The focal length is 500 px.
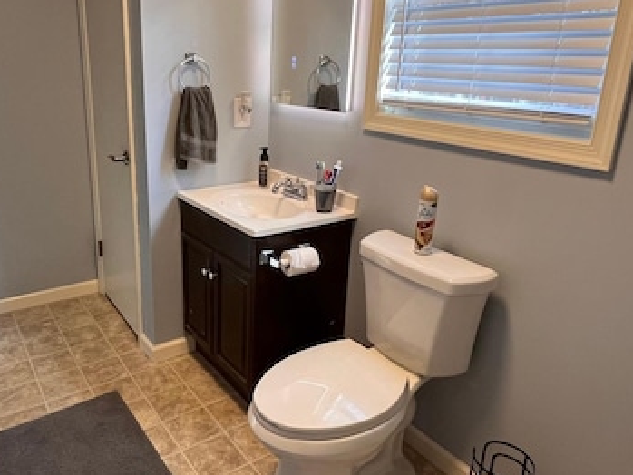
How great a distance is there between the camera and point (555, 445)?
5.21 feet

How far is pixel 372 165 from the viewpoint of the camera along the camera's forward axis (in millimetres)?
1927

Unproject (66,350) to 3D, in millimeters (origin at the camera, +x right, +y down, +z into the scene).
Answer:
(-1262, 566, 2379)

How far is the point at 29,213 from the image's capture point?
259 cm

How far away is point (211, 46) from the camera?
6.83 feet

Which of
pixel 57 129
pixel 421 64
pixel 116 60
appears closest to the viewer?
pixel 421 64

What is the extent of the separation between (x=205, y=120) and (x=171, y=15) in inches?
17.6

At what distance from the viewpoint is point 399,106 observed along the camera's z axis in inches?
70.9

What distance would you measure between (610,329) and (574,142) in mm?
491

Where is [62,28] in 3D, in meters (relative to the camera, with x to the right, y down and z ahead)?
(-1.34, -1.11, 2.41)

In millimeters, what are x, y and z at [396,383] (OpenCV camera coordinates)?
(229, 440, 1596)

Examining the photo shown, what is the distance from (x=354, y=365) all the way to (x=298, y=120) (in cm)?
110

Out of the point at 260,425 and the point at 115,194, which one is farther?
the point at 115,194

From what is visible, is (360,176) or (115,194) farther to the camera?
(115,194)

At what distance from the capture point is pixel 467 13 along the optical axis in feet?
5.15

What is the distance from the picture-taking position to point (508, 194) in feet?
5.07

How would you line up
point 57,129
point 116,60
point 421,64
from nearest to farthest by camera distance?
point 421,64, point 116,60, point 57,129

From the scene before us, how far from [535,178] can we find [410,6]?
721mm

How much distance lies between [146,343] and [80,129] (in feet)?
4.09

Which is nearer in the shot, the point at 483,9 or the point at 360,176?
the point at 483,9

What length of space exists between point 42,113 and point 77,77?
0.89 ft

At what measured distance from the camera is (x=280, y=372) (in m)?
1.58

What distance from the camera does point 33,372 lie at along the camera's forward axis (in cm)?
220
